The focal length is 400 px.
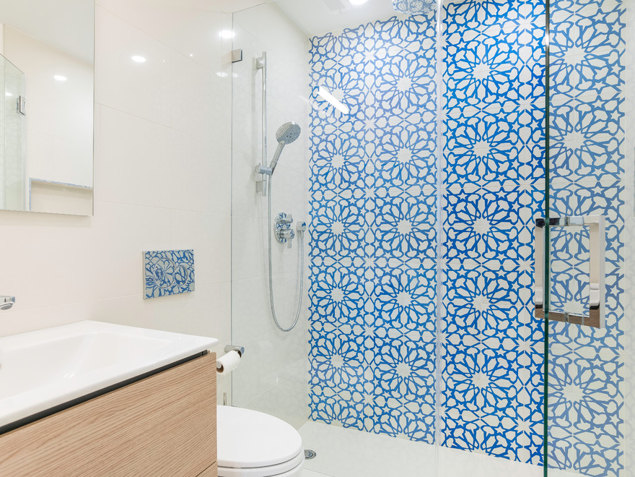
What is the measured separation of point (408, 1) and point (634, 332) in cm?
148

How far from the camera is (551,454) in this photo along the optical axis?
104 cm

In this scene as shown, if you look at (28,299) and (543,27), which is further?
(543,27)

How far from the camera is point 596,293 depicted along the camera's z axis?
3.20ft

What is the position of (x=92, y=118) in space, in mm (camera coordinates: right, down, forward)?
(-711, -379, 1218)

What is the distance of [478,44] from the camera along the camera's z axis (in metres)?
2.25

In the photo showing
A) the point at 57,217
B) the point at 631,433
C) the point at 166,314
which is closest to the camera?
the point at 631,433

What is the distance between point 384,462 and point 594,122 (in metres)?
1.54

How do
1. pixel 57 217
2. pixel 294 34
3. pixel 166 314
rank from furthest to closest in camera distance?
pixel 294 34, pixel 166 314, pixel 57 217

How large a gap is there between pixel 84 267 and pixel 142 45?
2.73ft

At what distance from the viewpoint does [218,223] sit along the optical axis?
71.6 inches

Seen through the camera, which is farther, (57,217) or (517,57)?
(517,57)

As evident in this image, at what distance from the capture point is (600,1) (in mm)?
1012

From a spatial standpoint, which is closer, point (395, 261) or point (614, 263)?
point (614, 263)

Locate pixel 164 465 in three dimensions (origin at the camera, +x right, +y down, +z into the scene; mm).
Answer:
(-310, 461, 791)

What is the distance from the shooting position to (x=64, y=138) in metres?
1.14

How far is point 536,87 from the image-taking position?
2.15 m

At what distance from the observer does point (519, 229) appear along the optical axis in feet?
7.12

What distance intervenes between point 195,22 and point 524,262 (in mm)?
2002

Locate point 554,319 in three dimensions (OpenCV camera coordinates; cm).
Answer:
(61, 21, 104)

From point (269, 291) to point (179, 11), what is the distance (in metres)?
1.28

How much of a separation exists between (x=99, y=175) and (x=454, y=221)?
180cm

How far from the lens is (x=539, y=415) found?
2.14 meters
